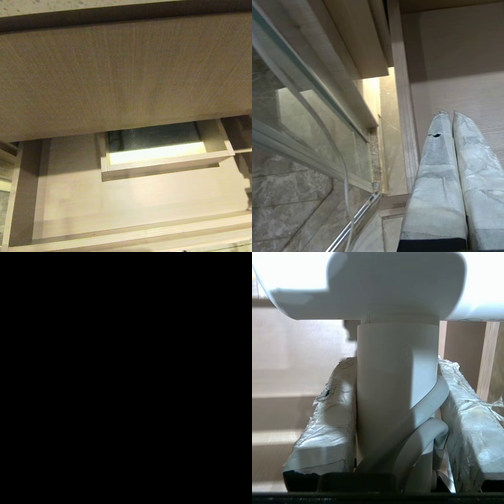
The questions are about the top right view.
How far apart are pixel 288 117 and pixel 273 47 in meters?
0.071

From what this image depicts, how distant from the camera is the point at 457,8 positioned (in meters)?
0.502

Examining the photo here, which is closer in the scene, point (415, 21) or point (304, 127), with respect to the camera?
point (304, 127)

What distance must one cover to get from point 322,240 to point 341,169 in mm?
276

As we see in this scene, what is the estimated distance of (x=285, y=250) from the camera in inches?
24.25

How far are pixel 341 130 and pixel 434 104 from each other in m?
0.166

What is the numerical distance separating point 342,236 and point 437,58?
430 millimetres

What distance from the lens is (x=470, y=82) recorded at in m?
0.453

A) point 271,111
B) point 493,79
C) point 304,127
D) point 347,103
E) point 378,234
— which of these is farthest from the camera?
point 378,234

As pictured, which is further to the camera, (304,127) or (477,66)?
(477,66)

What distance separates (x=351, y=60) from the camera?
1.587ft

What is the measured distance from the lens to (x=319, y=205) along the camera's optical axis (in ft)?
2.111

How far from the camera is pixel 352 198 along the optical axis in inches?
24.61

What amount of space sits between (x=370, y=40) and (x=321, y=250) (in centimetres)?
45.5

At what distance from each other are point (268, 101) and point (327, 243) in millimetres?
449

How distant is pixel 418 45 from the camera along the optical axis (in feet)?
1.621

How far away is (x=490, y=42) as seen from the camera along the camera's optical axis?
471mm

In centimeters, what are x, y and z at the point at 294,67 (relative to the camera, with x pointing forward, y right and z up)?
(33.1, -9.4, 6.7)

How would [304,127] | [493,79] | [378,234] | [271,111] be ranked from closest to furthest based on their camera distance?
1. [271,111]
2. [304,127]
3. [493,79]
4. [378,234]

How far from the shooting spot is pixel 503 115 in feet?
1.389

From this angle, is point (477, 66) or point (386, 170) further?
point (386, 170)

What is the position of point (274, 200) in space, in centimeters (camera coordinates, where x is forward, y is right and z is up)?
(66.1, -23.6, -17.5)

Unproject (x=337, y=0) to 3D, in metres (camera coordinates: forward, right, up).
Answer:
(0.364, -0.051, 0.163)
